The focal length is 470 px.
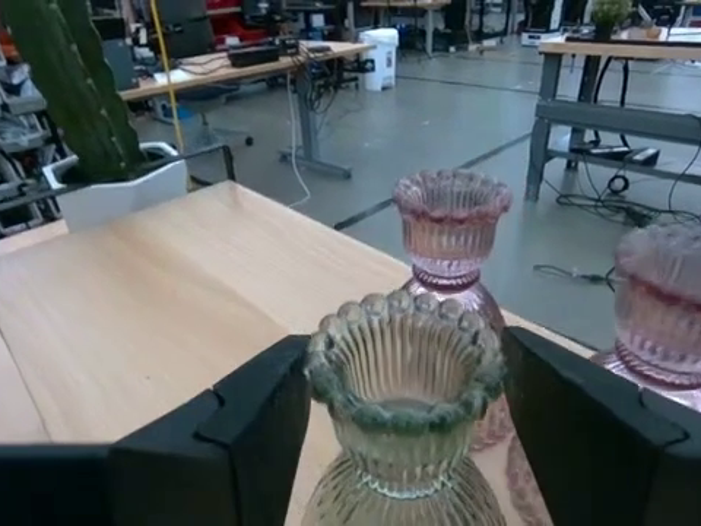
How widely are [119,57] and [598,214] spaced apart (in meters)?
2.452

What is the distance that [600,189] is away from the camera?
9.175 feet

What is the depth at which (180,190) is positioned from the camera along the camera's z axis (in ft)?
1.699

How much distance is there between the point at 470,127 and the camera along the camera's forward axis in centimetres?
394.1

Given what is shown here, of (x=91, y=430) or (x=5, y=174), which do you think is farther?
(x=5, y=174)

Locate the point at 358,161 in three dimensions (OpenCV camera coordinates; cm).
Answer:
(5.7, -71.9, 337.7)

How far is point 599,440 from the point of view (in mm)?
68

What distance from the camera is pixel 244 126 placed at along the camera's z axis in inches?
168.38

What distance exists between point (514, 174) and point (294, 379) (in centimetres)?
320.4

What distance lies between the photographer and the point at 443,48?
20.455 ft

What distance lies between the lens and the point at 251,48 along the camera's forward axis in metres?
2.718

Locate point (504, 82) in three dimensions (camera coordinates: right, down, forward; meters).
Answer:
(1.647, -1.927, 5.041)

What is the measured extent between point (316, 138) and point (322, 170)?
0.744 feet

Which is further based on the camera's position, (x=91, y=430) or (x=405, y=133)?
(x=405, y=133)

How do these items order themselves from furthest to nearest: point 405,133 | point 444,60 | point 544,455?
point 444,60
point 405,133
point 544,455

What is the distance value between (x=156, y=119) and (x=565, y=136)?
9.811 ft

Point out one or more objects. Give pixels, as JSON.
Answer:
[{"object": "olive-green glass holder", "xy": [405, 402]}]

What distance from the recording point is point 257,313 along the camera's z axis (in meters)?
0.258
